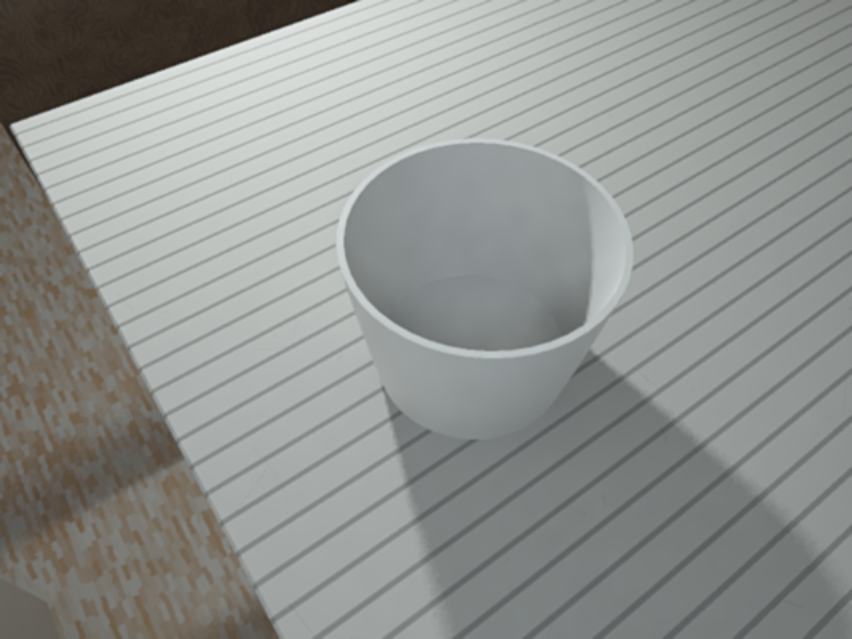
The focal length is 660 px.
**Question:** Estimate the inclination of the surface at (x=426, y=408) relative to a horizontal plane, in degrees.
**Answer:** approximately 82 deg

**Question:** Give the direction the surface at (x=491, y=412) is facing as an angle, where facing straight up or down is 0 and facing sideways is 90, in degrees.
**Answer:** approximately 82 deg

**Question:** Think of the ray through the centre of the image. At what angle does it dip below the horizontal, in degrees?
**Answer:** approximately 54 deg

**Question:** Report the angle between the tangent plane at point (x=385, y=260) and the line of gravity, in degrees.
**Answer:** approximately 8 deg

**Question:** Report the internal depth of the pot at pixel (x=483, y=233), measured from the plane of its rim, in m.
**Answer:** approximately 0.099 m

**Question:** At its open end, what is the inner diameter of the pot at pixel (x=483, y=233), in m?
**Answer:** approximately 0.137 m

